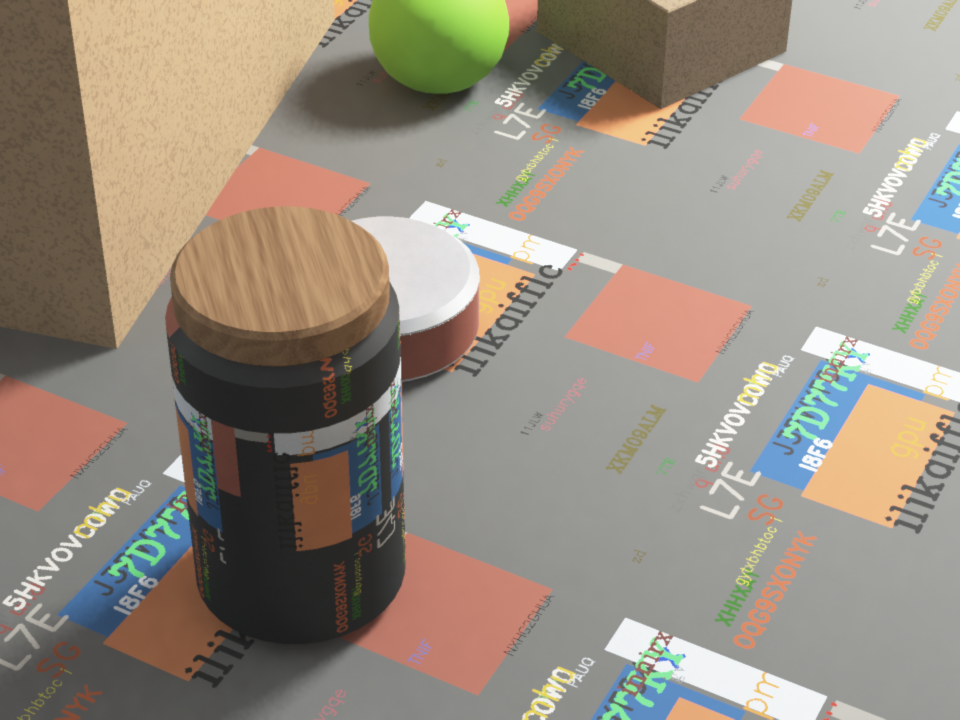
1. Less than 40 cm between the lens and point (85, 182)? Answer yes or no.
no
2. What's the range from the camera to the jar at (289, 421) in centimeters?
69.3 cm
3. What is the distance between the camera and point (166, 434) in centimeters?
86.4 cm
4. What depth would a depth sensor at the camera report for point (45, 217) in centimeters?
87.0 cm
5. Tell me how far into the scene point (315, 600) sits, measured from the camera. (in centimeters)
75.1 cm
